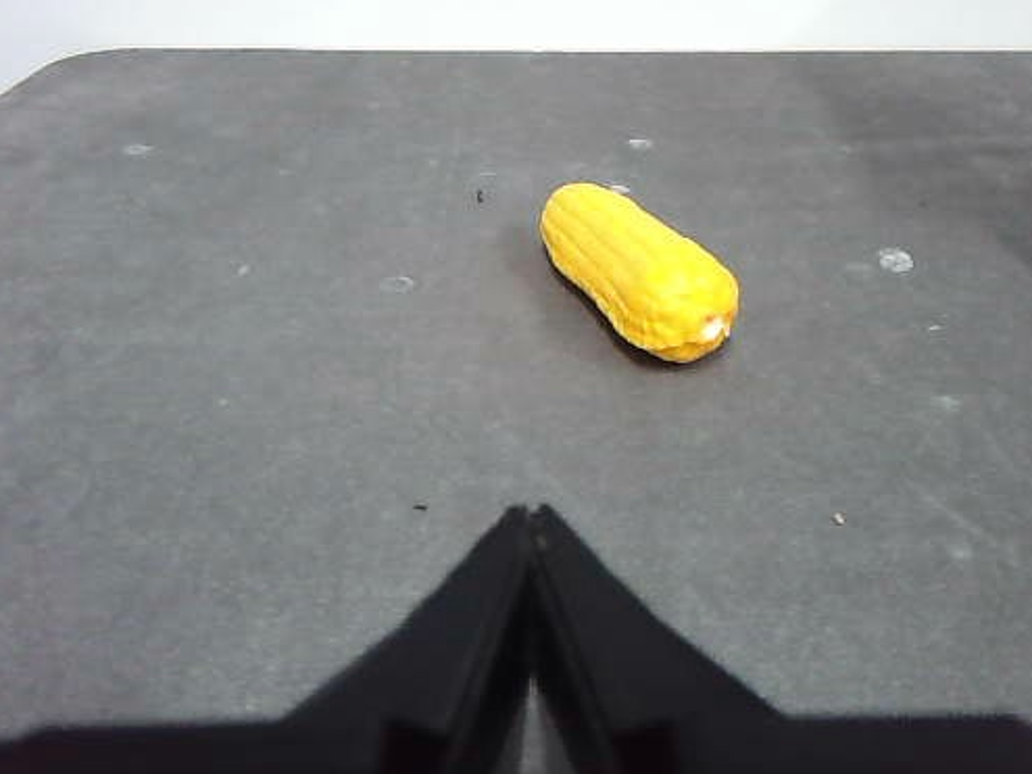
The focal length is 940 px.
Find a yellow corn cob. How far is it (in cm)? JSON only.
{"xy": [639, 272], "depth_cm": 36.9}
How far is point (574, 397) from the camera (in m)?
0.358
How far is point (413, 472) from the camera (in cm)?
32.3
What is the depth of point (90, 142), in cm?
58.1
